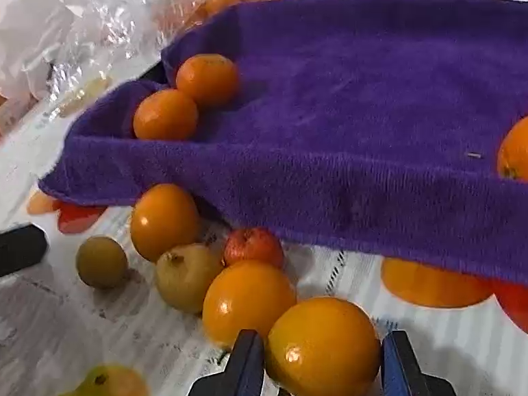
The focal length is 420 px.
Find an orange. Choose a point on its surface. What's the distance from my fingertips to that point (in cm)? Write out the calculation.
Where the fingertips would meet: pixel (325, 351), depth ≈ 12.9 cm
Orange: pixel (251, 292), depth ≈ 13.3 cm
Ahead = object depth - fingertip depth = 13.3 - 12.9 = 0.4 cm
Right of the fingertips ≈ -2.4 cm
Down from the fingertips ≈ -1.8 cm
Distance = sqrt(ahead^2 + right^2 + down^2) = sqrt(0.4^2 + (-2.4)^2 + (-1.8)^2) = 3.0 cm
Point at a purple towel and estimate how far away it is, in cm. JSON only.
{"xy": [357, 116], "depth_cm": 22.7}
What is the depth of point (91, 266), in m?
0.17
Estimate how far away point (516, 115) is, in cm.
19.8
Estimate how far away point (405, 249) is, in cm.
15.8
